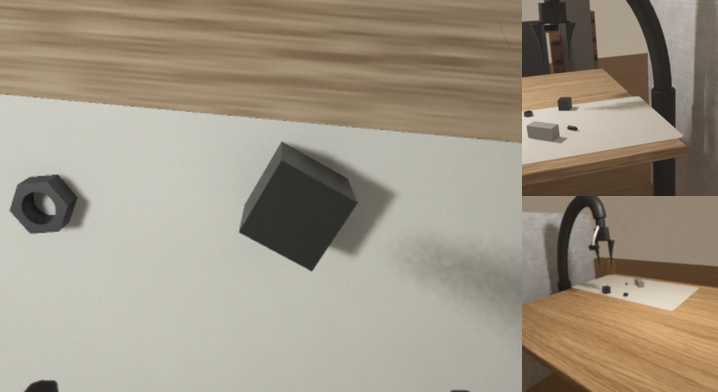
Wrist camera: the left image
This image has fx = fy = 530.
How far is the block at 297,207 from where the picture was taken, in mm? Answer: Roughly 226 millimeters.
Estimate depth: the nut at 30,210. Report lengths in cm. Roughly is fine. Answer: Close to 26 centimeters.
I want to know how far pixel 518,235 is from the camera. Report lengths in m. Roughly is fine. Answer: I'd say 0.26 meters.
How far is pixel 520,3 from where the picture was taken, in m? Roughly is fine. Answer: Close to 0.23 meters.
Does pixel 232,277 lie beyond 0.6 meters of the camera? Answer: No
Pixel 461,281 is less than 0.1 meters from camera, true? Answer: No
